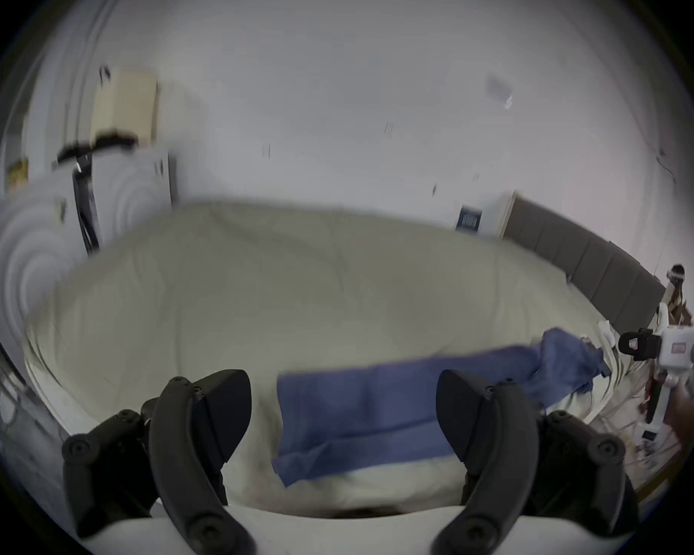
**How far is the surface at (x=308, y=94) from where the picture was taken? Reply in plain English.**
Looking through the camera, the surface at (x=308, y=94) is about 83.5 centimetres away.

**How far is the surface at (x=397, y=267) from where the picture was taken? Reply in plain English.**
Looking through the camera, the surface at (x=397, y=267) is about 56.1 centimetres away.

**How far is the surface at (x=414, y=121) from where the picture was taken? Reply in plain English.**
Looking through the camera, the surface at (x=414, y=121) is about 93.4 centimetres away.

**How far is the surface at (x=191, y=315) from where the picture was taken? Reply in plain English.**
Looking through the camera, the surface at (x=191, y=315) is about 30.0 centimetres away.

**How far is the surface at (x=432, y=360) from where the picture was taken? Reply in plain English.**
Looking through the camera, the surface at (x=432, y=360) is about 30.7 centimetres away.

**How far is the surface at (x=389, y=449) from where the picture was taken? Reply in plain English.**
Looking through the camera, the surface at (x=389, y=449) is about 19.2 centimetres away.

